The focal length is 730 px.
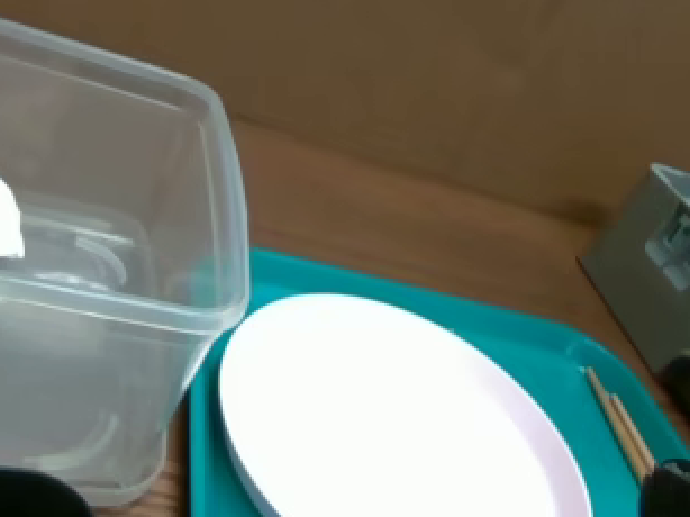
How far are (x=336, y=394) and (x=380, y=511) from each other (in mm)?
65

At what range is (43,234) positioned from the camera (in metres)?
0.37

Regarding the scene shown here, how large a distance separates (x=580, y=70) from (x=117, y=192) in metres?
0.43

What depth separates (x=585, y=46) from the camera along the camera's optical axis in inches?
24.70

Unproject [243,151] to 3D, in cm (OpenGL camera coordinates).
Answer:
(-8.0, 8.4, -56.6)

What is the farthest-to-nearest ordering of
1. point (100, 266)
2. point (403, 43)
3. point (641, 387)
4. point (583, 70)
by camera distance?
point (583, 70) → point (403, 43) → point (641, 387) → point (100, 266)

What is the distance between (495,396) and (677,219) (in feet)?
0.88

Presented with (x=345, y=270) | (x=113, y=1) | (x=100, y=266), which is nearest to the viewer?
(x=100, y=266)

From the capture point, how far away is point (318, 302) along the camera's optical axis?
1.301ft

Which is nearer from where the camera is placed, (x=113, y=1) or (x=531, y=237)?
(x=113, y=1)

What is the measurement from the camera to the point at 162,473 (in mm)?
294

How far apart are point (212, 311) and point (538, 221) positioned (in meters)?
0.54

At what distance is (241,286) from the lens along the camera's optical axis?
0.24 metres

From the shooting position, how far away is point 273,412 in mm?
334

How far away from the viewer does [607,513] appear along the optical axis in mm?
391

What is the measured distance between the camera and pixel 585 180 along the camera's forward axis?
71.3cm

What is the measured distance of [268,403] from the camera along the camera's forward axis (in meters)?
0.34

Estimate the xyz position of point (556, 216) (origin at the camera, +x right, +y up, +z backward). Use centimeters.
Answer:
(20.6, 4.2, -73.2)

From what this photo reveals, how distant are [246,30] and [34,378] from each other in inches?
15.85

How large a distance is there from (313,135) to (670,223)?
0.967ft

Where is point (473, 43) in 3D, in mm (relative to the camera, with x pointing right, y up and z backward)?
(105, 178, -606)

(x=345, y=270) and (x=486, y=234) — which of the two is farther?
(x=486, y=234)
